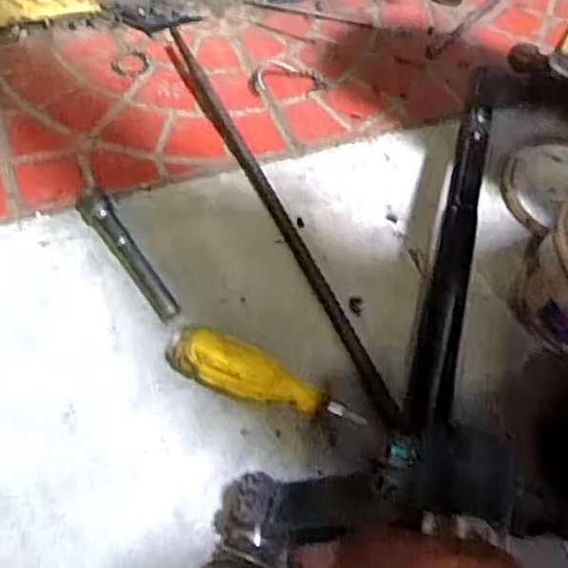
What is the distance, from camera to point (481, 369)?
53.9 cm

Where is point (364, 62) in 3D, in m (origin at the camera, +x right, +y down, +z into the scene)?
(0.084, -0.231, 0.680)

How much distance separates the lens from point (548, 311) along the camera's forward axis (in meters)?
0.538

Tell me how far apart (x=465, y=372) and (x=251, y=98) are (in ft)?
1.044

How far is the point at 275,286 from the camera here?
0.549 metres

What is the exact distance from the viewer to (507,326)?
0.561 meters

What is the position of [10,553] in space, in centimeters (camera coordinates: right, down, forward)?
(-17.0, 16.4, 42.7)

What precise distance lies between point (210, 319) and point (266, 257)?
0.077 m

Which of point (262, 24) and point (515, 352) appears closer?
point (515, 352)

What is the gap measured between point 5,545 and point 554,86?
24.48 inches

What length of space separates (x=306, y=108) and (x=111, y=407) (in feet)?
1.098

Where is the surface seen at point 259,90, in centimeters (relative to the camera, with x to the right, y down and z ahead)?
(-2.5, -19.1, 64.3)

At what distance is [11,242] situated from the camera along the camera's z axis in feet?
1.731

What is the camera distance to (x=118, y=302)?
1.711 feet

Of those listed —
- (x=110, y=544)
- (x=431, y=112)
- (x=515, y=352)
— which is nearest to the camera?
(x=110, y=544)

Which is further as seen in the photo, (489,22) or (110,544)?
(489,22)

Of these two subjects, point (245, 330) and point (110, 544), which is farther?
point (245, 330)

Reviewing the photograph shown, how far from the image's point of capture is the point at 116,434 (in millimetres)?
468

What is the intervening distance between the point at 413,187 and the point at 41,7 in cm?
42.3

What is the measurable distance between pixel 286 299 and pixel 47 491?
222 millimetres

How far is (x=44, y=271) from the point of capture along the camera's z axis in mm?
524

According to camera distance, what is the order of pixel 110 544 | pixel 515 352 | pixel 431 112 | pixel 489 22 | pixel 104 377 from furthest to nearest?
1. pixel 489 22
2. pixel 431 112
3. pixel 515 352
4. pixel 104 377
5. pixel 110 544

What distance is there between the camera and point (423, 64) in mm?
687
